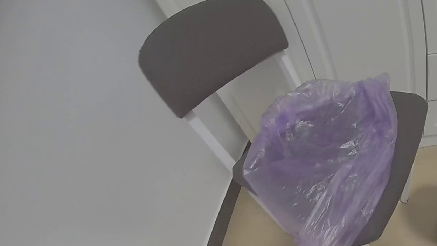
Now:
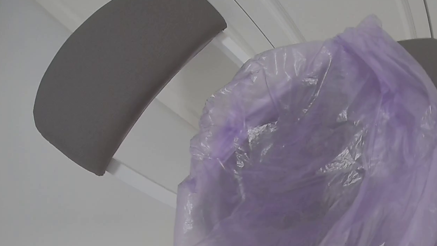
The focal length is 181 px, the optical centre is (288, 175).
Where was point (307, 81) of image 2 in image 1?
[338, 104]
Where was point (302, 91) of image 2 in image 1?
[334, 108]
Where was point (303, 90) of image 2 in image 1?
[334, 107]
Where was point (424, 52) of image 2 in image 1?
[406, 102]
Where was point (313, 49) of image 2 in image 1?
[345, 87]
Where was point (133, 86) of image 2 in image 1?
[224, 68]
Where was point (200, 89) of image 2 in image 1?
[247, 83]
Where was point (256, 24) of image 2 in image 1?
[306, 51]
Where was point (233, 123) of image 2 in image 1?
[287, 114]
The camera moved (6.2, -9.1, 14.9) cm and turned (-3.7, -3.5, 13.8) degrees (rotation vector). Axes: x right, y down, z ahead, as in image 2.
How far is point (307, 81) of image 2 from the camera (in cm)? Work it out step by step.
Match in image 1: (338, 104)
Lens distortion: too large to triangulate
Depth ≈ 19.4 cm
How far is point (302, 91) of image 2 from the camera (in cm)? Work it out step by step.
Match in image 1: (334, 108)
Lens distortion: too large to triangulate
Depth ≈ 19.6 cm
